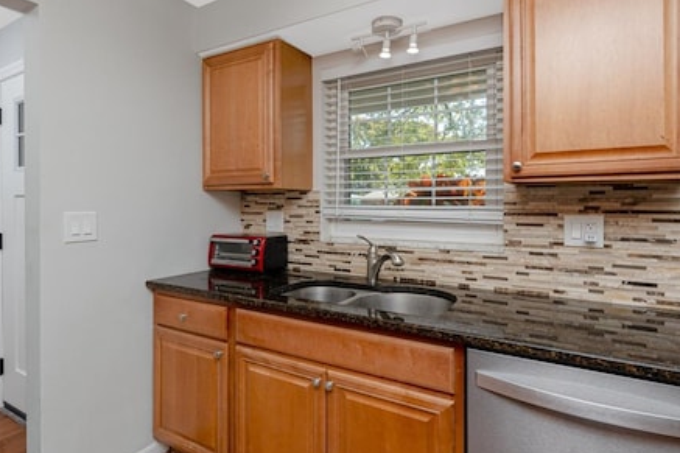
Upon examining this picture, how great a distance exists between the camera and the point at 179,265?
7.15 feet

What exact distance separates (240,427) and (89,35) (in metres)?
1.83

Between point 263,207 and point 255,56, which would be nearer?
point 255,56

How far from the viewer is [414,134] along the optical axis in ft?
7.02

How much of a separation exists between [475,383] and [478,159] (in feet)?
3.70

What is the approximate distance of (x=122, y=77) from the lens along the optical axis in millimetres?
1883

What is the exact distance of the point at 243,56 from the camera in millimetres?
2152

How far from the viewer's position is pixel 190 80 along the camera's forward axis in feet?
7.33

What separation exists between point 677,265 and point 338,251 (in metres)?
1.45

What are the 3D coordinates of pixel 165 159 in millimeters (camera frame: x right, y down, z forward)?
(-918, -351, 2098)

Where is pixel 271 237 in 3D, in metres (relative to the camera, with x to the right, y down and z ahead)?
(-0.38, 0.06, 2.22)

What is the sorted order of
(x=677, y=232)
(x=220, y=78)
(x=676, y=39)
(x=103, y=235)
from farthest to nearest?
(x=220, y=78) → (x=103, y=235) → (x=677, y=232) → (x=676, y=39)

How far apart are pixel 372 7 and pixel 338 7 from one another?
151mm

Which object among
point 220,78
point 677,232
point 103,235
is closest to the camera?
point 677,232

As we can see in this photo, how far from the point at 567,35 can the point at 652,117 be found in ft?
1.26

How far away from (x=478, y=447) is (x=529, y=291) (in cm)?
75

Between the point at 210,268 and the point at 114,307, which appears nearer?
the point at 114,307

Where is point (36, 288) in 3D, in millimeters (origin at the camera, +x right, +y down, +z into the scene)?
(-1234, 253, 1603)

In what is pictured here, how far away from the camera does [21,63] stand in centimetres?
242

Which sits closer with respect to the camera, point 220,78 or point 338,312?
point 338,312

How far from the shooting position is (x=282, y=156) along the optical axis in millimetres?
2099

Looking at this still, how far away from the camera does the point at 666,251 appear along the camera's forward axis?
1525 mm

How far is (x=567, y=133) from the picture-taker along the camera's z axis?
54.5 inches
